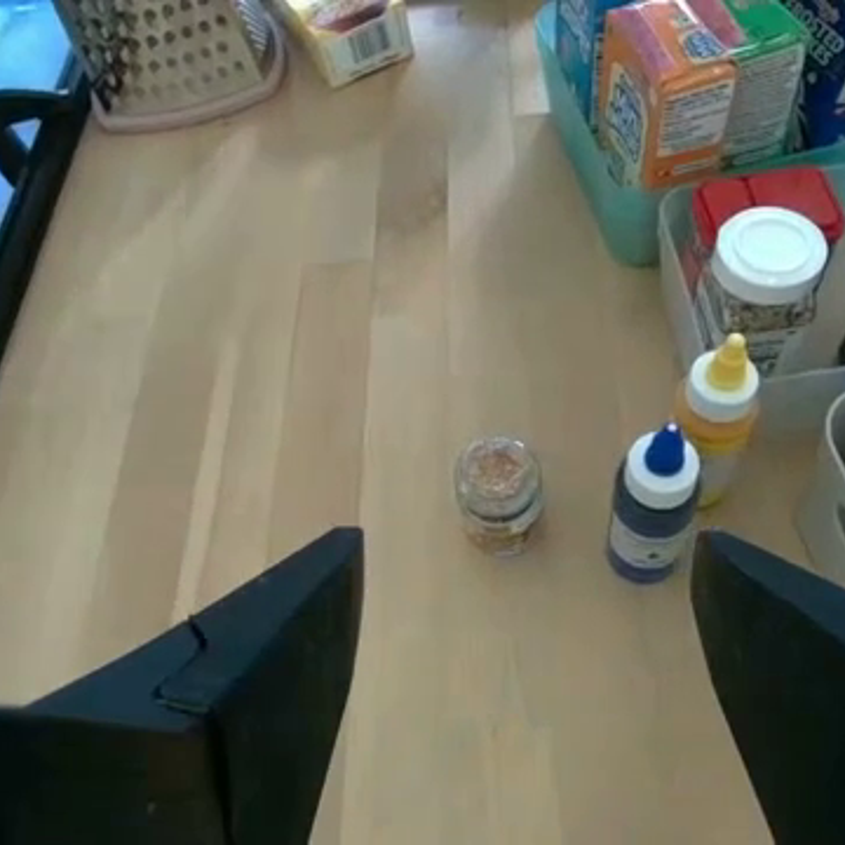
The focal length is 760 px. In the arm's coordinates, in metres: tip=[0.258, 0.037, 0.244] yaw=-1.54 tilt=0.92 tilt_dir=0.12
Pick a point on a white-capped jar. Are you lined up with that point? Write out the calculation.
White-capped jar: at (754, 296)
Where the gripper would land if lowered straight down: (547, 795)
Error right in the picture ~ 0.098 m
Error up in the picture ~ 0.175 m
Picture right, in the arm's axes = (cos(yaw), sin(yaw)) = (cos(-1.54), sin(-1.54)) = (0.031, -1.000)
Picture up, in the arm's axes = (-sin(yaw), cos(yaw)) = (1.000, 0.031)
Move = error right * picture right + error up * picture up = 0.098 * (0.031, -1.000) + 0.175 * (1.000, 0.031) = (0.178, -0.093) m
Goal = tip + move = (0.258, 0.037) + (0.178, -0.093) = (0.436, -0.056) m
Distance to move = sqrt(0.178**2 + (-0.093)**2) = 0.201 m
Lined up (within 0.02 m)? 0.201 >= 0.02, so no
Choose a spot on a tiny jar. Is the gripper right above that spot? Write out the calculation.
Tiny jar: at (498, 472)
Where the gripper would land if lowered straight down: (547, 795)
Error right in the picture ~ -0.013 m
Error up in the picture ~ 0.124 m
Picture right, in the arm's axes = (cos(yaw), sin(yaw)) = (cos(-1.54), sin(-1.54)) = (0.031, -1.000)
Picture up, in the arm's axes = (-sin(yaw), cos(yaw)) = (1.000, 0.031)
Move = error right * picture right + error up * picture up = -0.013 * (0.031, -1.000) + 0.124 * (1.000, 0.031) = (0.124, 0.017) m
Goal = tip + move = (0.258, 0.037) + (0.124, 0.017) = (0.382, 0.054) m
Distance to move = sqrt(0.124**2 + 0.017**2) = 0.125 m
Lined up (within 0.02 m)? 0.125 >= 0.02, so no
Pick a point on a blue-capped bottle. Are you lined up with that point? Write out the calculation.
Blue-capped bottle: at (653, 503)
Where the gripper would land if lowered straight down: (547, 795)
Error right in the picture ~ 0.047 m
Error up in the picture ~ 0.091 m
Picture right, in the arm's axes = (cos(yaw), sin(yaw)) = (cos(-1.54), sin(-1.54)) = (0.031, -1.000)
Picture up, in the arm's axes = (-sin(yaw), cos(yaw)) = (1.000, 0.031)
Move = error right * picture right + error up * picture up = 0.047 * (0.031, -1.000) + 0.091 * (1.000, 0.031) = (0.092, -0.044) m
Goal = tip + move = (0.258, 0.037) + (0.092, -0.044) = (0.350, -0.007) m
Distance to move = sqrt(0.092**2 + (-0.044)**2) = 0.102 m
Lined up (within 0.02 m)? 0.102 >= 0.02, so no
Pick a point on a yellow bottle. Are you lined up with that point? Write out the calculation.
Yellow bottle: at (717, 409)
Where the gripper would land if lowered straight down: (547, 795)
Error right in the picture ~ 0.076 m
Error up in the picture ~ 0.128 m
Picture right, in the arm's axes = (cos(yaw), sin(yaw)) = (cos(-1.54), sin(-1.54)) = (0.031, -1.000)
Picture up, in the arm's axes = (-sin(yaw), cos(yaw)) = (1.000, 0.031)
Move = error right * picture right + error up * picture up = 0.076 * (0.031, -1.000) + 0.128 * (1.000, 0.031) = (0.130, -0.072) m
Goal = tip + move = (0.258, 0.037) + (0.130, -0.072) = (0.388, -0.035) m
Distance to move = sqrt(0.130**2 + (-0.072)**2) = 0.149 m
Lined up (within 0.02 m)? 0.149 >= 0.02, so no
